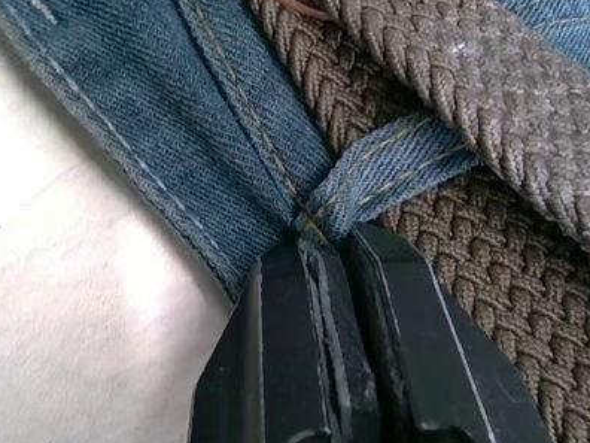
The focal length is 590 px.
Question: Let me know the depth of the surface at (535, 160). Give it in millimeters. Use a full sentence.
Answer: The surface at (535, 160) lies at roughly 85 millimeters from the camera.

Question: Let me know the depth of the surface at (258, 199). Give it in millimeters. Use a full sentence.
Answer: The surface at (258, 199) lies at roughly 95 millimeters from the camera.

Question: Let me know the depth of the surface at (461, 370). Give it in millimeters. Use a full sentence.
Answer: The surface at (461, 370) lies at roughly 62 millimeters from the camera.

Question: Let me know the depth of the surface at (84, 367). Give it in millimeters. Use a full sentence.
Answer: The surface at (84, 367) lies at roughly 91 millimeters from the camera.

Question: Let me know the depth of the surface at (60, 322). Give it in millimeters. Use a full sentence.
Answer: The surface at (60, 322) lies at roughly 91 millimeters from the camera.

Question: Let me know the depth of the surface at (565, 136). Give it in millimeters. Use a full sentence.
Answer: The surface at (565, 136) lies at roughly 87 millimeters from the camera.

